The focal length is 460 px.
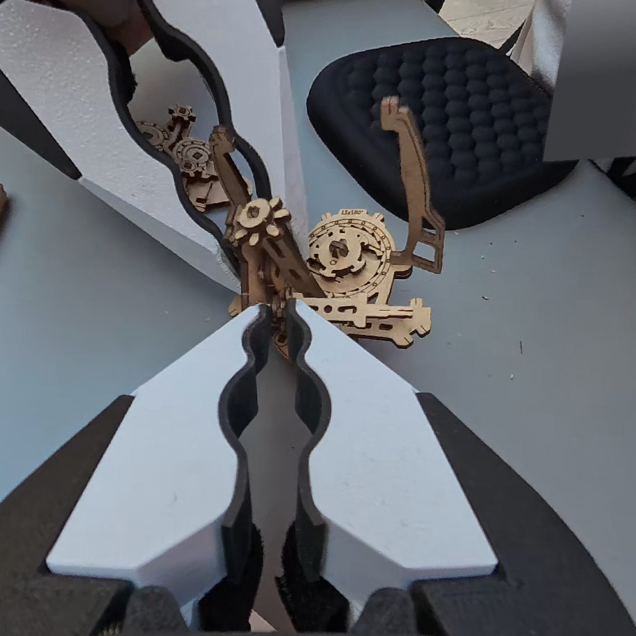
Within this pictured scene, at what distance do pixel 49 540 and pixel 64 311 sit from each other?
120 mm

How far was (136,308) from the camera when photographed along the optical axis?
175mm

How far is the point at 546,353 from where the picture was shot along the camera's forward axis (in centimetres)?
23.8

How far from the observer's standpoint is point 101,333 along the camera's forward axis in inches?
6.49

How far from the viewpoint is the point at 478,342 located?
0.226 metres

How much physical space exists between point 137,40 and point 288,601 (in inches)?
7.87

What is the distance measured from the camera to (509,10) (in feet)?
7.018

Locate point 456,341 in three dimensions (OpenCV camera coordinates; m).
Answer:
(0.063, 0.012, 0.222)

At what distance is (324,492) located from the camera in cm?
7.3

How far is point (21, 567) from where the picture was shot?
0.194 feet

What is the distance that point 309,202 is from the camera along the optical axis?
0.237 meters

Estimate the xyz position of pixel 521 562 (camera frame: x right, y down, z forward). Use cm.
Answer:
(2.8, 3.5, 6.5)

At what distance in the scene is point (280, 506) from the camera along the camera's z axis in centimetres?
15.5

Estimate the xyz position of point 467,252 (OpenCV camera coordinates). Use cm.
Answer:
(7.8, -3.3, 25.7)

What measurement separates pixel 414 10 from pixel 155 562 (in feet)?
1.407
